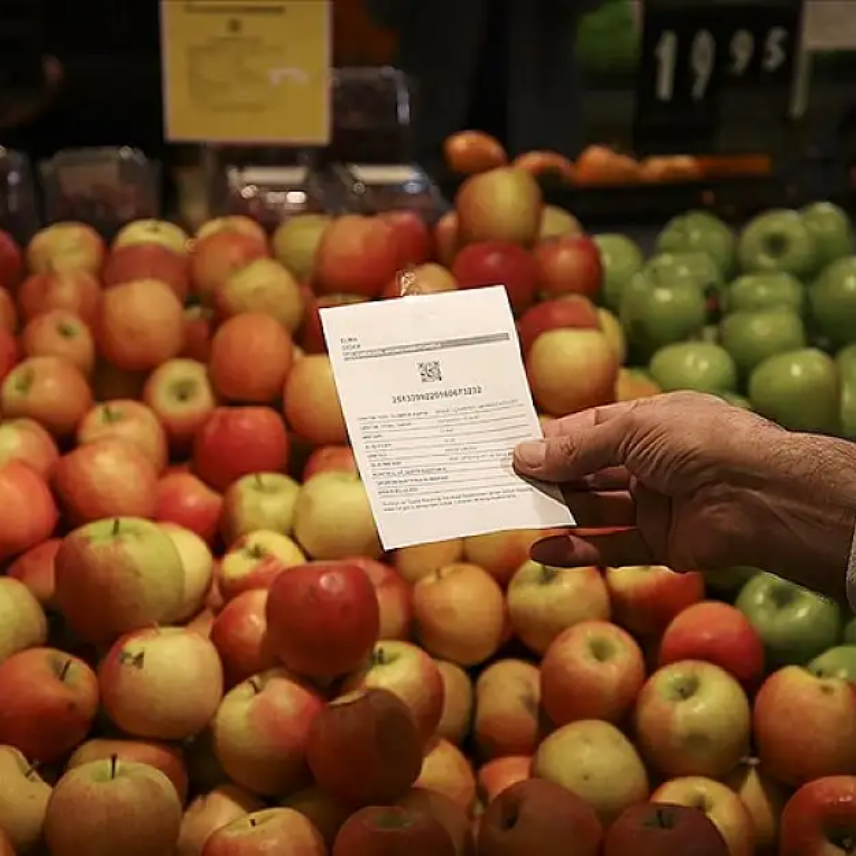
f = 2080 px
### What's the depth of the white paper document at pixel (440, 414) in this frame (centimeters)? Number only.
132.4

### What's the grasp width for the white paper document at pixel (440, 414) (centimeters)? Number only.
11.6

